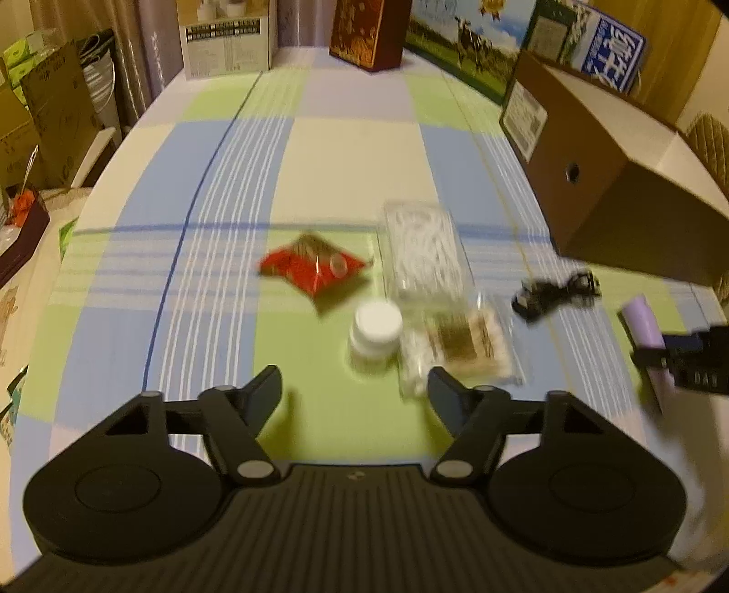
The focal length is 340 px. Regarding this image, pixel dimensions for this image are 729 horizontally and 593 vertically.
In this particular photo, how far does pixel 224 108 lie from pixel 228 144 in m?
0.087

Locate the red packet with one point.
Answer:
(312, 269)

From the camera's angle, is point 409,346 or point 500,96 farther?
point 500,96

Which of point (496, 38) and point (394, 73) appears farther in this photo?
point (394, 73)

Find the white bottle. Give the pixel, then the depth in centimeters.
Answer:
(375, 330), 16.8 centimeters

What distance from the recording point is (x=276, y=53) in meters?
0.468

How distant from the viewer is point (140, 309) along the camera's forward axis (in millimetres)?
208

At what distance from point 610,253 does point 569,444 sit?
0.955 ft

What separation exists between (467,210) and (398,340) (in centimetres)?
17.1

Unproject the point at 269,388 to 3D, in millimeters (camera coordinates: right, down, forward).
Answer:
(-34, 39, 128)

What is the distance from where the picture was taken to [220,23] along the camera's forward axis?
33.5cm

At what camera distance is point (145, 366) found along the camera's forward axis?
186 millimetres

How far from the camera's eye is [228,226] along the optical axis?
0.256 metres

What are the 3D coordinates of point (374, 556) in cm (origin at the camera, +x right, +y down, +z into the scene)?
(0.3, 4.0, 3.9)

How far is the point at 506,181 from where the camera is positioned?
32.7 centimetres

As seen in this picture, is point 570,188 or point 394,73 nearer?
point 570,188

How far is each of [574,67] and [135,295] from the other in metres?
0.732

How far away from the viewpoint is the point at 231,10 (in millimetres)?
323

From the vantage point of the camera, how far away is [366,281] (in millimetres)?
240
